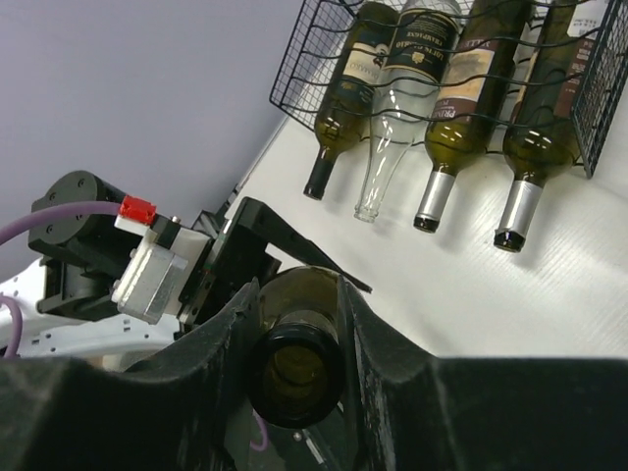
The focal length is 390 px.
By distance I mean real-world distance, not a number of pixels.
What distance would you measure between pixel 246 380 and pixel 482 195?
0.457 metres

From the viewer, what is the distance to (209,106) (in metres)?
0.682

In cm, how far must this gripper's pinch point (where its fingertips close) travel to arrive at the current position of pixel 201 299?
14.5

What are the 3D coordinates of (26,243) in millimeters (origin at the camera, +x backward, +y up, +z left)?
(-641, -10, 489)

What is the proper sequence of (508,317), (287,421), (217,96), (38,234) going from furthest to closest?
1. (217,96)
2. (508,317)
3. (38,234)
4. (287,421)

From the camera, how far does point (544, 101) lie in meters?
0.374

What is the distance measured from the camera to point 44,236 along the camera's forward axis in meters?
0.263

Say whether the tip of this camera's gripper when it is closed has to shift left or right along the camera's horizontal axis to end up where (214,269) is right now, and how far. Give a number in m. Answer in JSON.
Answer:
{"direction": "left", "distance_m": 0.065}

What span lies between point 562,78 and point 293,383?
40.3 cm

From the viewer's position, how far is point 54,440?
0.099ft

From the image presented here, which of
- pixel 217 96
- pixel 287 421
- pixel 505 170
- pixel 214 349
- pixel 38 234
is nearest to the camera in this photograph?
pixel 214 349

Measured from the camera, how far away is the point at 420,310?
485mm

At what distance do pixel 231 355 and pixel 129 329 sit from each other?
0.501 m

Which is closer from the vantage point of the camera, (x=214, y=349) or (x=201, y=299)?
(x=214, y=349)

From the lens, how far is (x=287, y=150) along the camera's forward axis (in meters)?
0.706

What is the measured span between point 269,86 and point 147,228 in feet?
1.862

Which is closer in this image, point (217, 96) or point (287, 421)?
point (287, 421)

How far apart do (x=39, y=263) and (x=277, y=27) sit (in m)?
0.530

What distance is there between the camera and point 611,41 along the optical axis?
319mm

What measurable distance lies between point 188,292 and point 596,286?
0.385 meters

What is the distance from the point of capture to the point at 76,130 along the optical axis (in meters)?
0.588

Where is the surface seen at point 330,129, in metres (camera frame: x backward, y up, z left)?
(-0.556, 0.157, -0.020)

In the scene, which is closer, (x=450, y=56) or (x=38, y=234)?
(x=38, y=234)

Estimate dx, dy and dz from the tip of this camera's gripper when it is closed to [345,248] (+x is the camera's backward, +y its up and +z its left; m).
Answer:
(-0.427, 0.003, -0.050)

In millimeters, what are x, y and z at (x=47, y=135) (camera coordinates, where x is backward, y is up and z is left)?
(-571, 152, 403)

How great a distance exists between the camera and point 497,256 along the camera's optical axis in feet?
1.456

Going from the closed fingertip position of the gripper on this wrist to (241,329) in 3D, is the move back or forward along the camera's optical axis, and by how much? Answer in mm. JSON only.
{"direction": "back", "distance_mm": 54}
